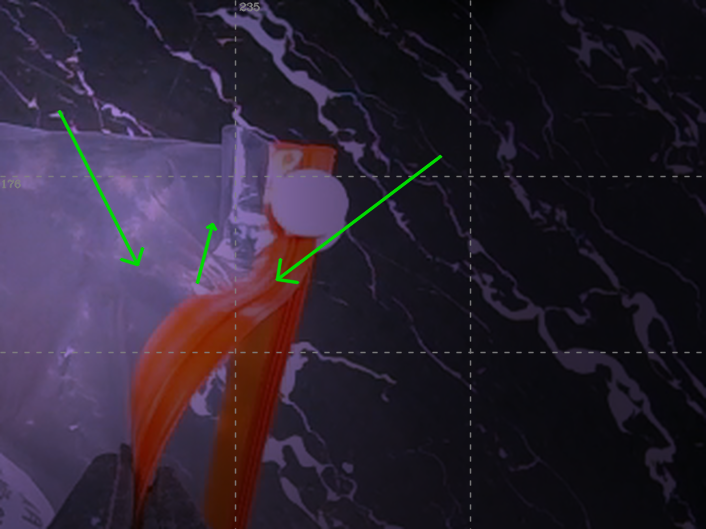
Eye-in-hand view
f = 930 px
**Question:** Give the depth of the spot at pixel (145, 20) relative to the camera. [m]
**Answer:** 0.400 meters

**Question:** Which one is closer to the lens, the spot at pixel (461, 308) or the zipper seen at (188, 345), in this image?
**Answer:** the zipper seen at (188, 345)

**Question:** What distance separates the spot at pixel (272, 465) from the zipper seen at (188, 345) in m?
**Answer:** 0.223 meters

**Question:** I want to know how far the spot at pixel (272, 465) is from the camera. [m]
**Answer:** 0.357 meters

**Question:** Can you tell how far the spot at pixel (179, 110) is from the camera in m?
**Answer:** 0.392 meters

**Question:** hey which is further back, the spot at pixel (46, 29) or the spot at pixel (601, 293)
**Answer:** the spot at pixel (601, 293)

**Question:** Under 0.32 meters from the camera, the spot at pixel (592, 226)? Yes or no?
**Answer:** no

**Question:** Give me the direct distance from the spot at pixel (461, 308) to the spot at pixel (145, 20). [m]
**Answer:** 0.184 meters

